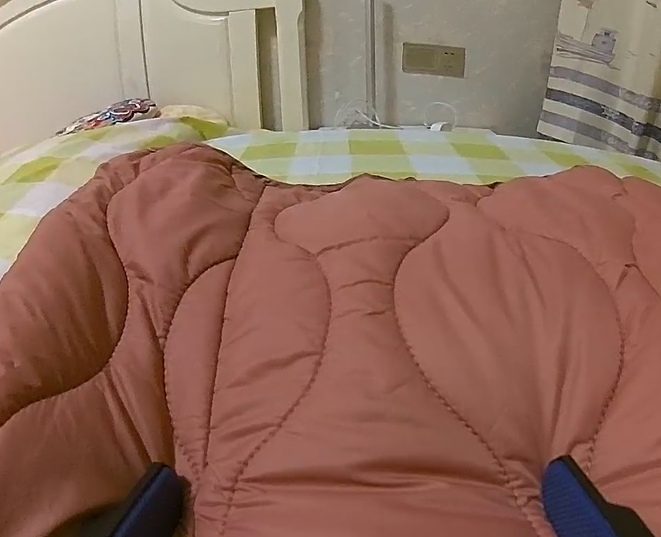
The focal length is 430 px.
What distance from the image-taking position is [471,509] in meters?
0.088

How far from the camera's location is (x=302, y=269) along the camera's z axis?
151mm

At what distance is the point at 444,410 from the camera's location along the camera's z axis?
10.8 cm

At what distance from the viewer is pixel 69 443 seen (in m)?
0.097

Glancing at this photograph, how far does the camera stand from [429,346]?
4.83 inches

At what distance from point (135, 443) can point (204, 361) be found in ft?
0.107

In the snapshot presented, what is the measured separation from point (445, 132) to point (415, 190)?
0.367 meters

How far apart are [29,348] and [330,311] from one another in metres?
0.098

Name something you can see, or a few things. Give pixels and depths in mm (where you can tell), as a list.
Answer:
- red quilt (434, 377): 115 mm
- cream headboard (110, 47): 1006 mm
- curtain (659, 19)

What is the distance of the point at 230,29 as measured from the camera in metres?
1.008

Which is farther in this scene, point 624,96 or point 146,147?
point 624,96

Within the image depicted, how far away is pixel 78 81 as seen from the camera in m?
1.045

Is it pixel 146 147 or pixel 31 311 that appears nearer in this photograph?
pixel 31 311

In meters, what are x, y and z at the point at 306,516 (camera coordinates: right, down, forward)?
(-0.006, 0.056, 0.088)

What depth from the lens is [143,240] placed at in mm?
161

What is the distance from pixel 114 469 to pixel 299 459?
0.053 metres

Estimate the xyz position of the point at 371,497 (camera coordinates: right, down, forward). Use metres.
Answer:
(0.009, 0.052, 0.090)

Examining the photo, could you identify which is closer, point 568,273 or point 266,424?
point 266,424
